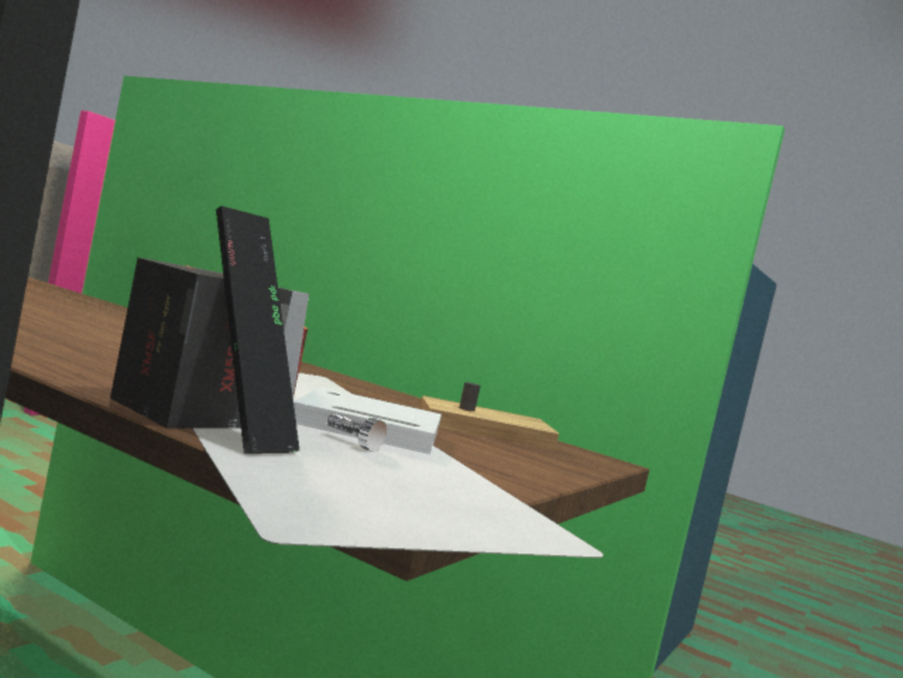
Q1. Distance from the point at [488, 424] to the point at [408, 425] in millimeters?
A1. 176

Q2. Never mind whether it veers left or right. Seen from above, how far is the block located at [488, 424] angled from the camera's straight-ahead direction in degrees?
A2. 81

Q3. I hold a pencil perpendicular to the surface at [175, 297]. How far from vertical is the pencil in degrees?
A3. 90

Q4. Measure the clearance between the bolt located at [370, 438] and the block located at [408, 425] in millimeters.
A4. 11

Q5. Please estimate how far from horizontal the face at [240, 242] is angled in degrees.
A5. 60

